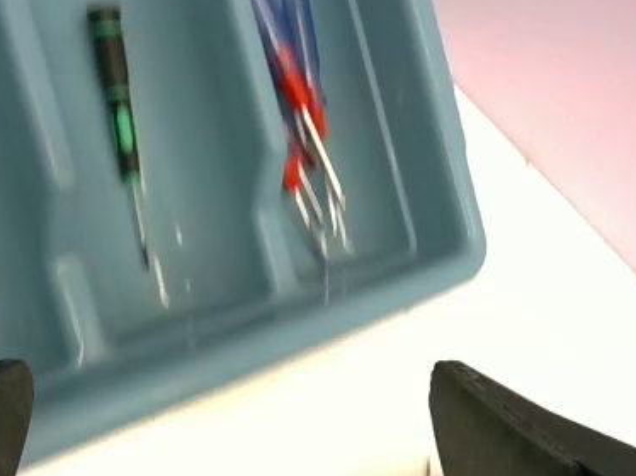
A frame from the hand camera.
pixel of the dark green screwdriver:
x=116, y=107
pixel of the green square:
Not in frame
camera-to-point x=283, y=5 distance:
18 inches
